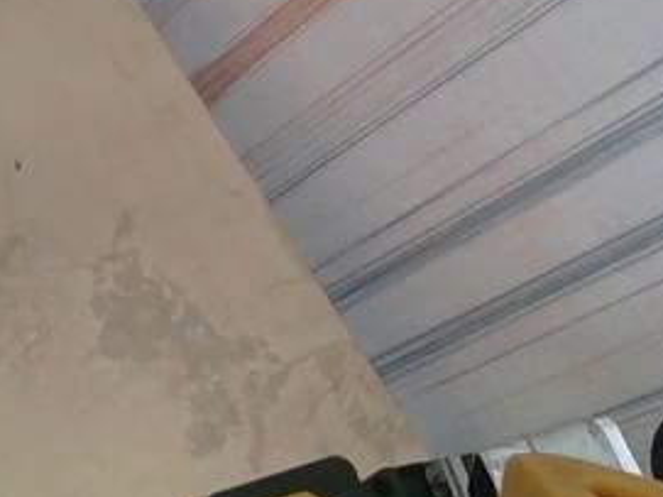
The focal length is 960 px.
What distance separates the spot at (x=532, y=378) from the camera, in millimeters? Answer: about 817 mm
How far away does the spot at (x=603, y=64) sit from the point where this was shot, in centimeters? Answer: about 71.3 cm
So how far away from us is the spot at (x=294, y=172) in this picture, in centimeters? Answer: about 85.0 cm
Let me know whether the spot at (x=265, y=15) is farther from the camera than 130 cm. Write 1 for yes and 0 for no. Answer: 0
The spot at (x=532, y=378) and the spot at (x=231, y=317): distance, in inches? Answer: about 10.6 in
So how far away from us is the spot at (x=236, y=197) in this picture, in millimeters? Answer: about 760 mm
